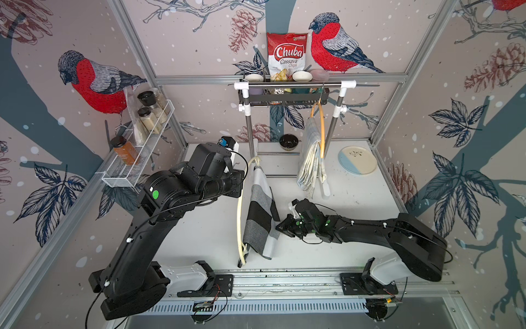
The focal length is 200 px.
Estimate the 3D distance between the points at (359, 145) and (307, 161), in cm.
60.8
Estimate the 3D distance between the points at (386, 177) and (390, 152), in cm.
14.5
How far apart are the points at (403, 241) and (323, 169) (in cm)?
38.7
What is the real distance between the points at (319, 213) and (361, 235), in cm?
16.3
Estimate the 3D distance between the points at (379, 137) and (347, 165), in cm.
31.6
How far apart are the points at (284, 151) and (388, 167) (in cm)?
60.4
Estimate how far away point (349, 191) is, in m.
1.014
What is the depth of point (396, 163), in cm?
106.9
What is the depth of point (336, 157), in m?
1.154
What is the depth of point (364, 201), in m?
0.967
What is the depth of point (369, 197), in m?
0.997
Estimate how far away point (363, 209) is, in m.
0.961
